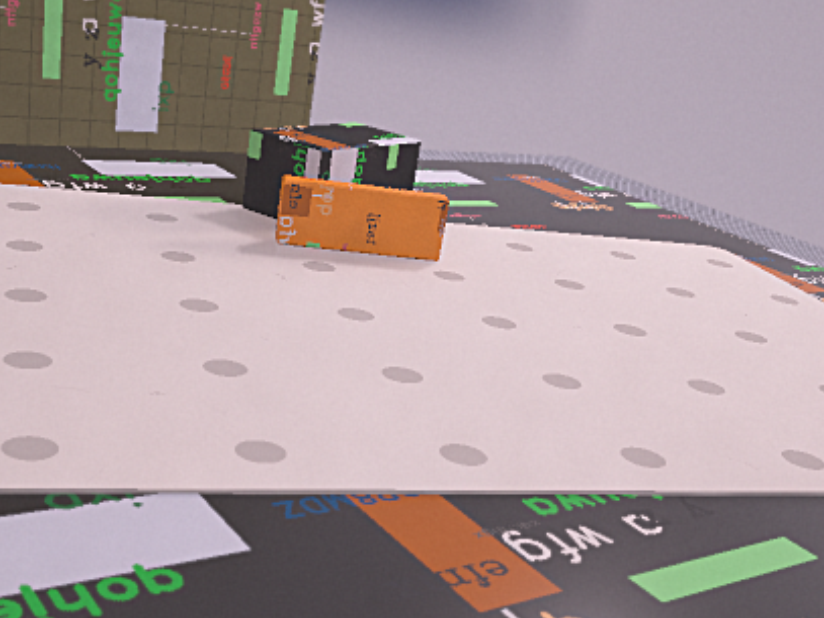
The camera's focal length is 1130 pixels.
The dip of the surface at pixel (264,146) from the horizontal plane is 89°.
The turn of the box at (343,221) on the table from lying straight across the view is 11°.
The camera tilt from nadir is 73°.
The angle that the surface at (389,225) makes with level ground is 90°.
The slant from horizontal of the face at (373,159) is 90°.
